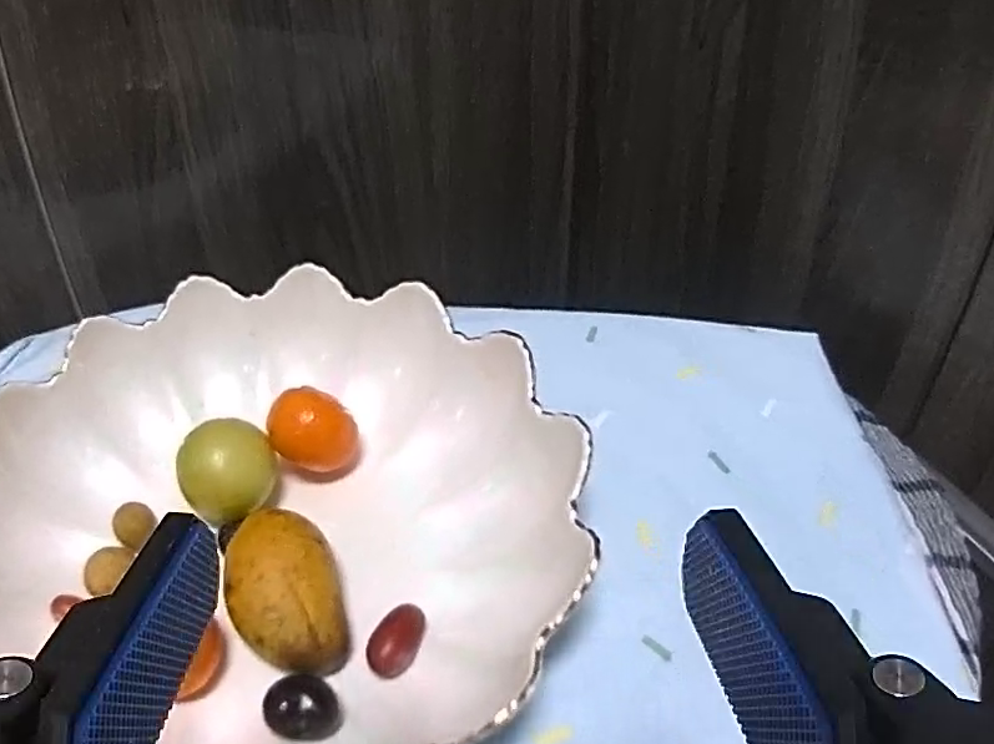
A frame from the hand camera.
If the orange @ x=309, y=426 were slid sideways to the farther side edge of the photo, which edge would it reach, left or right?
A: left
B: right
B: right
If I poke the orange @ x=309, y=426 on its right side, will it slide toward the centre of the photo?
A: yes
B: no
B: no
